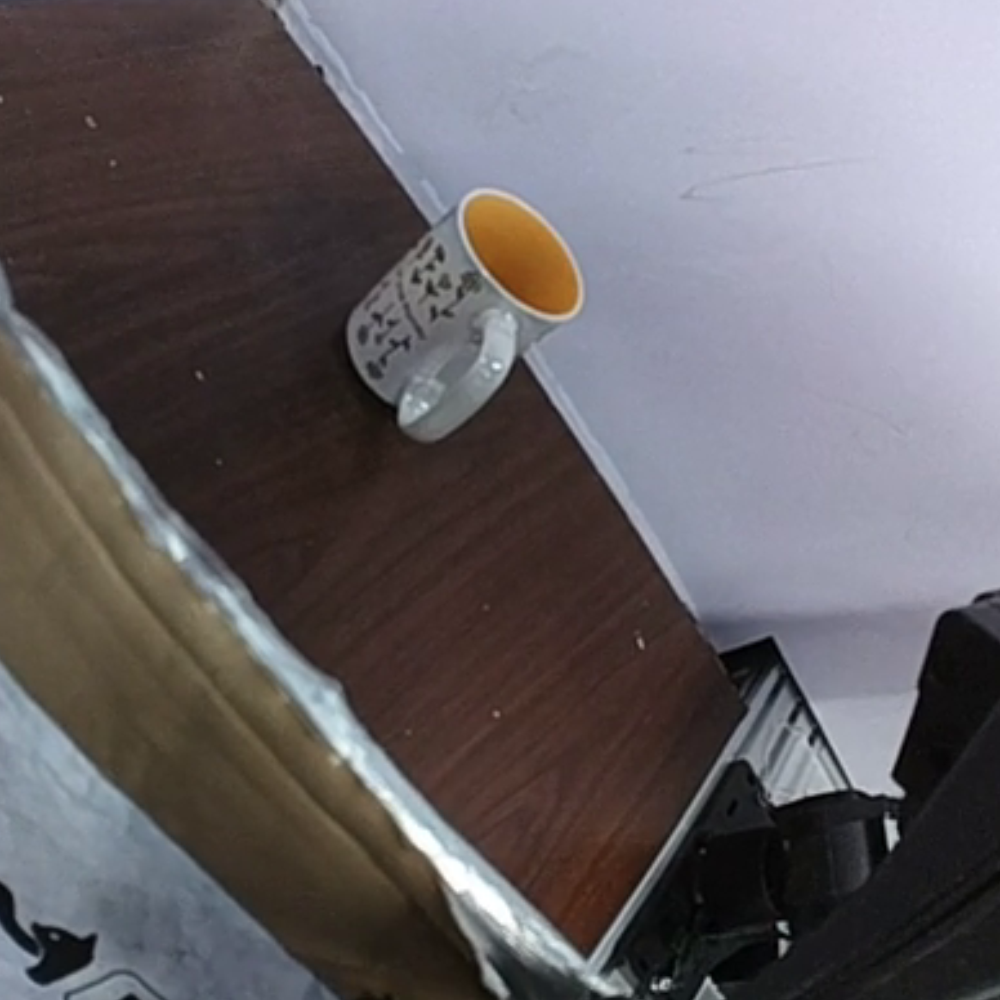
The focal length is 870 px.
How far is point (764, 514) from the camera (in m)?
0.627
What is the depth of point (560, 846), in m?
0.483
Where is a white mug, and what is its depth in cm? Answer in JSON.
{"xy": [444, 328], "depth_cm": 44.8}
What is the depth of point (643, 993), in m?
0.478
